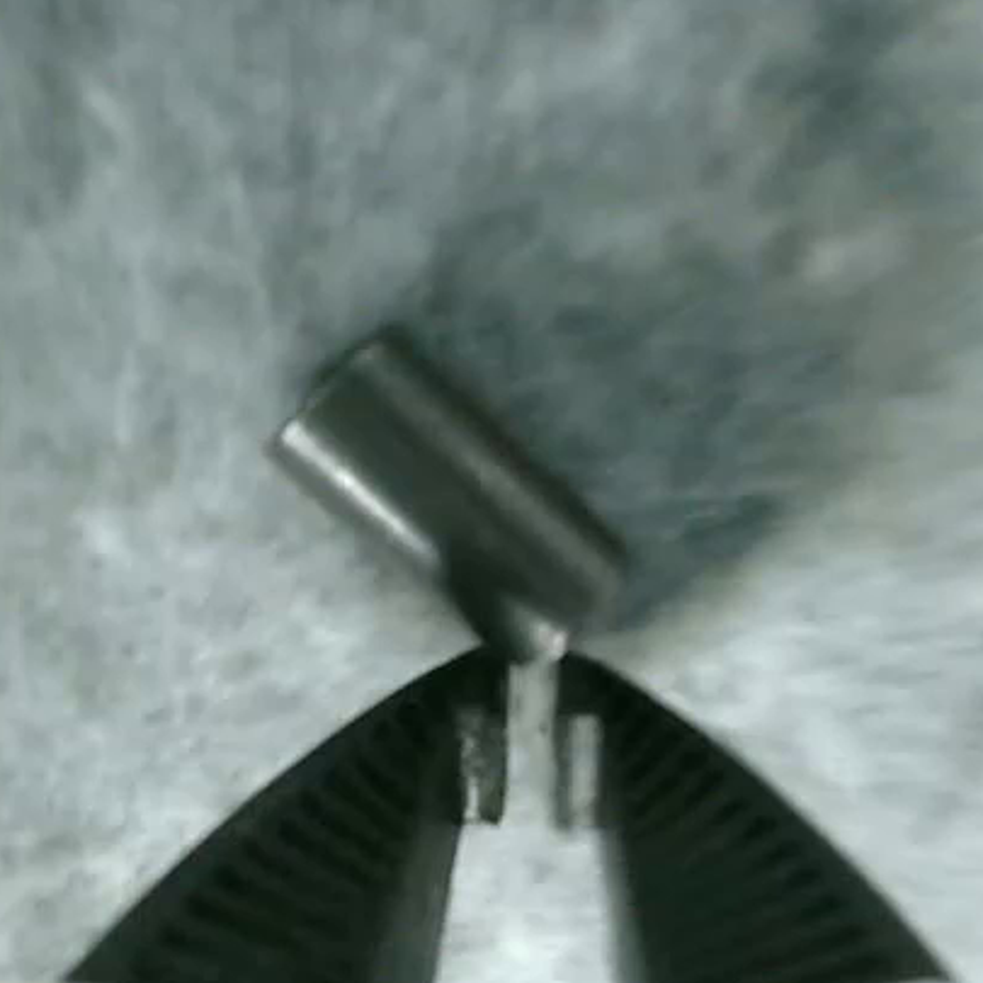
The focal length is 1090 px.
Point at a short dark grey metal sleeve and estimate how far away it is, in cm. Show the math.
Pixel: (387, 440)
Edges: (319, 379), (584, 625)
Span in pixels = √((584 - 319)² + (625 - 379)²) = 362 px
Real span ≈ 3.9 cm
Depth = focal length × real span / span in pixels = 1090 × 3.9 / 362 = 11.7 cm
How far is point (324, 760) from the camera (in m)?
0.10
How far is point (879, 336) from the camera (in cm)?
12.0
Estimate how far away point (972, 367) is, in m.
0.12
